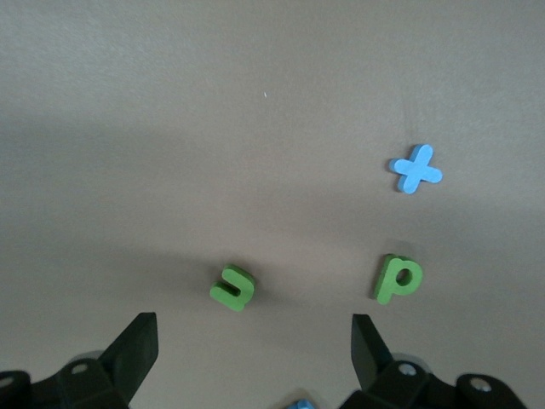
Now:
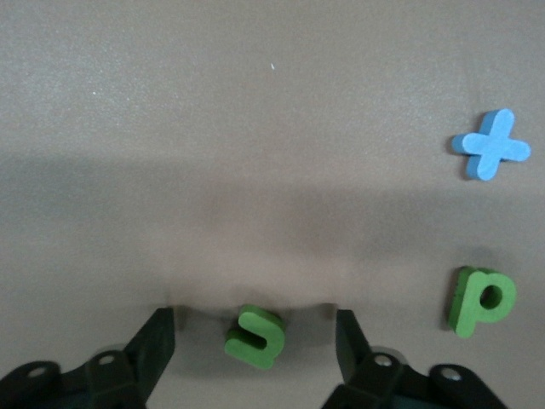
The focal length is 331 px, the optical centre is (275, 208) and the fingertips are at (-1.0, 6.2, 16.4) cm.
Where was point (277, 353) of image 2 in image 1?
[247, 300]
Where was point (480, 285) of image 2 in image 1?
[397, 268]
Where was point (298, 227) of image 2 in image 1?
[272, 212]
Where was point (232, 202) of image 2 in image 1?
[226, 188]
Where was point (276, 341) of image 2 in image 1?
[247, 291]
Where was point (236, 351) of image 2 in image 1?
[218, 296]
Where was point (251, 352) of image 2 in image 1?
[229, 297]
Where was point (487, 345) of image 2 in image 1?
[399, 312]
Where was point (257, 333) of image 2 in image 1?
[234, 285]
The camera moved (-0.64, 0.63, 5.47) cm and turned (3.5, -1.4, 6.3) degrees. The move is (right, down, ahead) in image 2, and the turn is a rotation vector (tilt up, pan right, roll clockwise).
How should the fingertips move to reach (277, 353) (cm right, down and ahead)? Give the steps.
In image 1: (247, 300)
Lens distortion: small
Corrected for the turn = (247, 300) rotated by (-3.5, 1.4, -6.3) degrees = (266, 324)
Shift in y = 324 - 353 = -29 px
Pixels from centre = 324 - 208 = 116 px
Depth = (focal length * move down - pixels from centre * move ahead) / shift = (331 * 0.63 - 116 * 5.47) / (-29) = (208.53 - 634.52) / (-29) = -425.99 / (-29) = 14.7 cm
Right of the camera = (x - centre x) * depth / focal length = (277 - 275) * 14.7 / 331 = 0.1 cm
Down from the camera = (y - centre y) * depth / focal length = (353 - 208) * 14.7 / 331 = 6.4 cm
From the fingertips = (right, down, depth) - fingertips = (0.1, 6.4, 14.7) - (-1.0, 6.2, 16.4) = (1.1, 0.2, -1.7) cm
If I closed now, would that point be between the fingertips? yes
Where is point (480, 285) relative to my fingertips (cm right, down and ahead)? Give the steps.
In image 1: (397, 268)
Lens distortion: small
Corrected for the turn = (397, 268) rotated by (-3.5, 1.4, -6.3) degrees = (415, 275)
Shift in x = 415 - 480 = -65 px
Pixels from centre = 415 - 275 = 140 px
Depth = (focal length * move right - pixels from centre * move ahead) / shift = (331 * (-0.64) - 140 * 5.47) / (-65) = (-211.84 - 765.8) / (-65) = -977.64 / (-65) = 15.0 cm
Right of the camera ~ 9.4 cm
Down from the camera ~ 3.6 cm
From the fingertips = (right, down, depth) - fingertips = (9.4, 3.6, 15.0) - (-1.0, 6.2, 16.4) = (10.4, -2.6, -1.4) cm
If I closed now, would that point be between the fingertips? no
